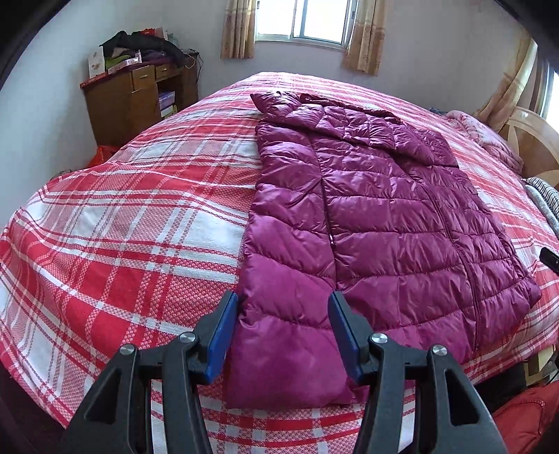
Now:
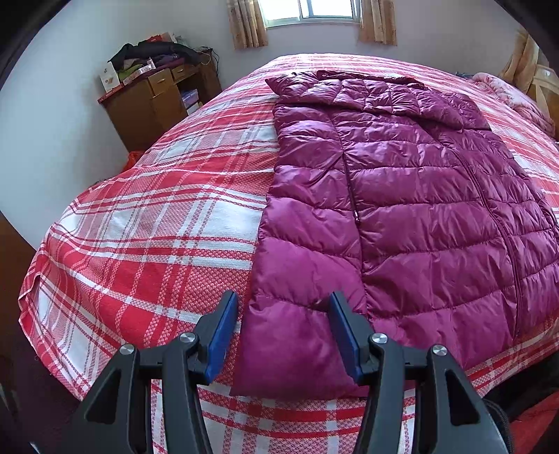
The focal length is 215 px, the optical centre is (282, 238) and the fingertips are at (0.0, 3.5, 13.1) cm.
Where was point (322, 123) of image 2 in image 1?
[303, 147]
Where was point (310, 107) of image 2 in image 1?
[292, 129]
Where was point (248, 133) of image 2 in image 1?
[229, 146]
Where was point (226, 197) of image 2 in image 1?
[207, 208]
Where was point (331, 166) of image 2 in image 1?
[310, 190]
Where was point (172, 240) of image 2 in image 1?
[151, 246]
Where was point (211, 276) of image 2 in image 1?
[194, 287]
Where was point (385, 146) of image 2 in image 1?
[361, 176]
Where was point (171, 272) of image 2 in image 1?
[150, 280]
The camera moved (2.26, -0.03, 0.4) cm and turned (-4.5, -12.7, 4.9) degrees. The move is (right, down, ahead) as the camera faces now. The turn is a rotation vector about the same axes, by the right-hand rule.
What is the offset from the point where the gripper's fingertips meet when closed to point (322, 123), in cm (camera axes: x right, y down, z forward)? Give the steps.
In image 1: (303, 147)
Lens distortion: too large to triangulate
Estimated depth ≈ 23.6 cm
Right of the camera ≈ 4.9 cm
Down from the camera ≈ -14.3 cm
From the fingertips = (right, down, depth) − fingertips = (4.9, -14.3, 23.6) − (0.0, 3.5, 13.1) = (4.9, -17.8, 10.5) cm
Between the fingers? no
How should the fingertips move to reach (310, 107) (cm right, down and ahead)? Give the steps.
In image 1: (292, 129)
Lens distortion: too large to triangulate
Estimated depth ≈ 26.3 cm
Right of the camera ≈ 3.9 cm
Down from the camera ≈ -18.8 cm
From the fingertips = (right, down, depth) − fingertips = (3.9, -18.8, 26.3) − (0.0, 3.5, 13.1) = (3.9, -22.3, 13.2) cm
Between the fingers? no
